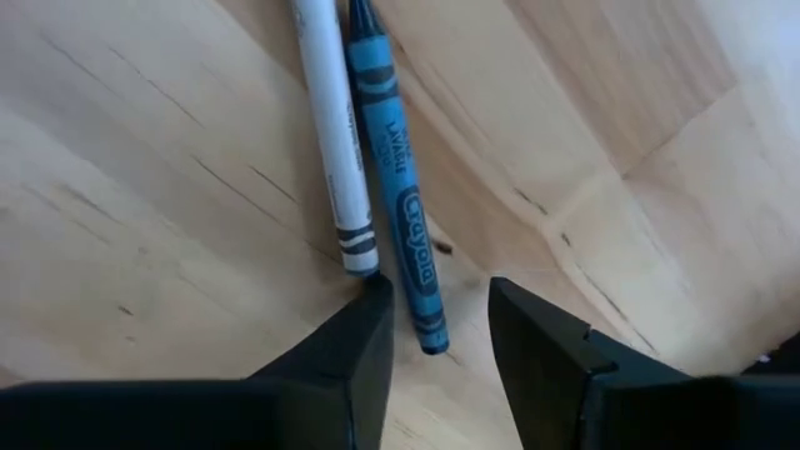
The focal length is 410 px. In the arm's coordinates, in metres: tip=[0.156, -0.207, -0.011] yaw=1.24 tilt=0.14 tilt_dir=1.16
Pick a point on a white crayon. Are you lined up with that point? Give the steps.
White crayon: pixel (323, 83)
Where the gripper would land: (444, 288)
Offset right in the picture ~ -0.029 m
Offset up in the picture ~ 0.054 m
Picture right, in the arm's axes = (cos(yaw), sin(yaw)) = (cos(1.24), sin(1.24)) = (0.325, 0.946)
Picture up, in the arm's axes = (-sin(yaw), cos(yaw)) = (-0.946, 0.325)
Move = offset right * picture right + offset up * picture up = -0.029 * (0.325, 0.946) + 0.054 * (-0.946, 0.325) = (-0.061, -0.010) m
New position = tip + move = (0.156, -0.207) + (-0.061, -0.010) = (0.095, -0.217) m
Distance to move = sqrt((-0.061)**2 + (-0.010)**2) = 0.062 m
Lined up (within 0.02 m)? 0.062 >= 0.02, so no
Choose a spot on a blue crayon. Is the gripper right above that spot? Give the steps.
Blue crayon: pixel (368, 49)
Where the gripper would land: (444, 288)
Offset right in the picture ~ -0.021 m
Offset up in the picture ~ 0.061 m
Picture right, in the arm's axes = (cos(yaw), sin(yaw)) = (cos(1.24), sin(1.24)) = (0.325, 0.946)
Picture up, in the arm's axes = (-sin(yaw), cos(yaw)) = (-0.946, 0.325)
Move = offset right * picture right + offset up * picture up = -0.021 * (0.325, 0.946) + 0.061 * (-0.946, 0.325) = (-0.065, 0.000) m
New position = tip + move = (0.156, -0.207) + (-0.065, 0.000) = (0.091, -0.207) m
Distance to move = sqrt((-0.065)**2 + 0.000**2) = 0.065 m
Lined up (within 0.02 m)? 0.065 >= 0.02, so no
